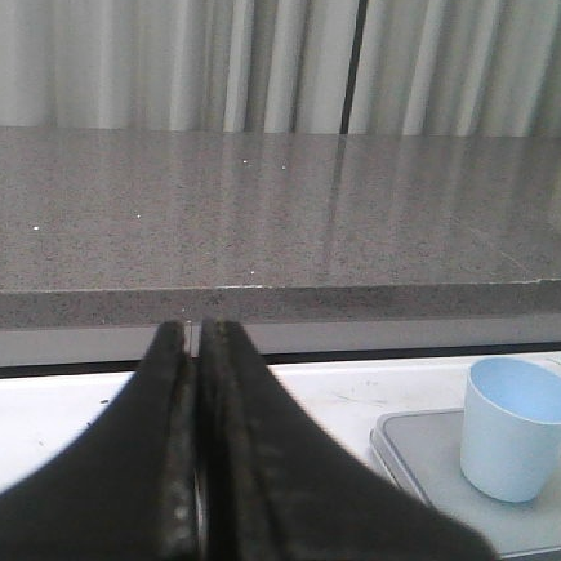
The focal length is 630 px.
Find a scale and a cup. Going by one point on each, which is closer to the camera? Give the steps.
Scale: pixel (421, 452), depth ~ 50.6 cm
Cup: pixel (520, 427), depth ~ 42.9 cm
Comparison: 42.9 < 50.6
Closer to the camera: cup
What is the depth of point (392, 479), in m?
0.503
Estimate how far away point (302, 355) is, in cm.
68.0
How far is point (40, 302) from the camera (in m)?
0.600
